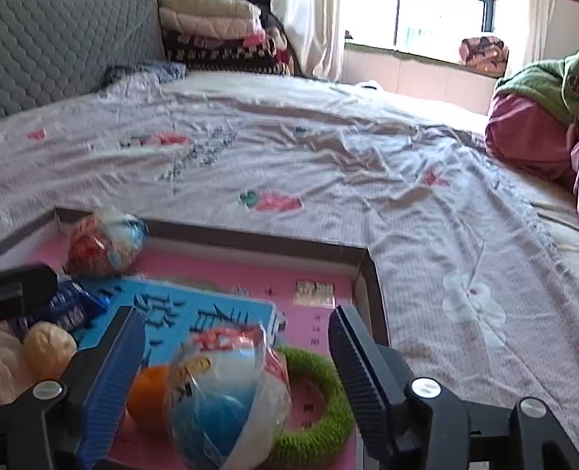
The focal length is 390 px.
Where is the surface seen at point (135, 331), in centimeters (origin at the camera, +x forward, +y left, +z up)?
(10.5, 4.5, -2.9)

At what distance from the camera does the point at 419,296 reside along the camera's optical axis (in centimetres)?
31.7

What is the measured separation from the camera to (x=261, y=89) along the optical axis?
125.0cm

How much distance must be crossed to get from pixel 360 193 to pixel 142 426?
1.361 ft

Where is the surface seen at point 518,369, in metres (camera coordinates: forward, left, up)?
(0.241, -0.174, -0.101)

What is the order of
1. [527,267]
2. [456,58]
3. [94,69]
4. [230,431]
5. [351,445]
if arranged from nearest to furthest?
[230,431] < [351,445] < [527,267] < [94,69] < [456,58]

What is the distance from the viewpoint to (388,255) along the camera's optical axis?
37.6 centimetres

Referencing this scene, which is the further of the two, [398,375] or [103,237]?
[103,237]

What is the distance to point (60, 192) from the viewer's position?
40.1 centimetres

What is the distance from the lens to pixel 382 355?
0.097 meters

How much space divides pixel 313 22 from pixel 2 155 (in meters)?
2.360

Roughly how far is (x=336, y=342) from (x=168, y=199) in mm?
369

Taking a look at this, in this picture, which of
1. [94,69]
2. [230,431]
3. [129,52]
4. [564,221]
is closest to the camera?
[230,431]

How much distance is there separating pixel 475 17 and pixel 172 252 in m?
3.725

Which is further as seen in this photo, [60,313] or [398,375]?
[60,313]

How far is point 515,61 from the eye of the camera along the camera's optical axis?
2.333m

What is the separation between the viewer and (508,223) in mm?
449

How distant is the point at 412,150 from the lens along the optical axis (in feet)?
2.305

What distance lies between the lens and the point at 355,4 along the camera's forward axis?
9.792 ft

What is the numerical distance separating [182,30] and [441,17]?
2503mm

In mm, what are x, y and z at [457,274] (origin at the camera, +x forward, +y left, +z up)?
(353, -165, -39)

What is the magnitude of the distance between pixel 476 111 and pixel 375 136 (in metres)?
2.388
